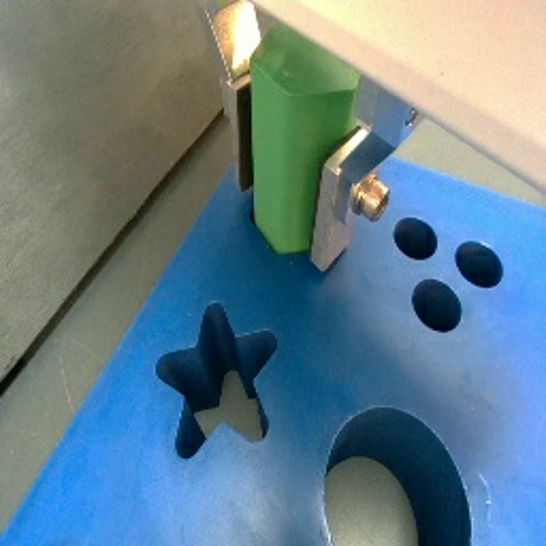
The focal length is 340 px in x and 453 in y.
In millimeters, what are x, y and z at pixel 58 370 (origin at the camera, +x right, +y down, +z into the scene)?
(-117, 40, 186)

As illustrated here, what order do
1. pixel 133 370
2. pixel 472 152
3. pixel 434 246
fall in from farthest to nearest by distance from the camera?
1. pixel 472 152
2. pixel 434 246
3. pixel 133 370

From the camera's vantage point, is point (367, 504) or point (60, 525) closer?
point (60, 525)

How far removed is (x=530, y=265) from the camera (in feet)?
0.448

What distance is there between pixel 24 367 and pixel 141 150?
12.8 cm

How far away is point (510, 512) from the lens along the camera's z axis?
0.098 meters

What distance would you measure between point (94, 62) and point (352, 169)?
203mm

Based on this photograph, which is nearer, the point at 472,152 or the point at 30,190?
the point at 30,190

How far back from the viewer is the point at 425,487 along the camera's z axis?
0.408 ft

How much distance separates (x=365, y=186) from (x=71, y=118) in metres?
0.196

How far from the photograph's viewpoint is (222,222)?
160 millimetres

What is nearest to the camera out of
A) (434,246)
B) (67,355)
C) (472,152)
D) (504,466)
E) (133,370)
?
(504,466)

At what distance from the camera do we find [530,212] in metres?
0.149

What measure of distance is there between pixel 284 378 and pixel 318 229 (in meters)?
0.043

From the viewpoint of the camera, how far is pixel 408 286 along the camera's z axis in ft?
0.446

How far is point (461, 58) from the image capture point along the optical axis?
0.055 m

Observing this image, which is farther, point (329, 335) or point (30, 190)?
point (30, 190)

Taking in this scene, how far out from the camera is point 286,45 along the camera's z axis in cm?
11.1

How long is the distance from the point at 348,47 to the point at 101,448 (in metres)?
0.119

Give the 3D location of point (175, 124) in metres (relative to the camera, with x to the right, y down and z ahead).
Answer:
(-0.070, -0.087, 0.257)

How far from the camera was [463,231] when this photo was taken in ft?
0.483

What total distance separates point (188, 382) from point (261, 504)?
0.057m

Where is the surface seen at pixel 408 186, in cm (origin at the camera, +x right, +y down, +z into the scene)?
(6.9, -3.2, 16.2)
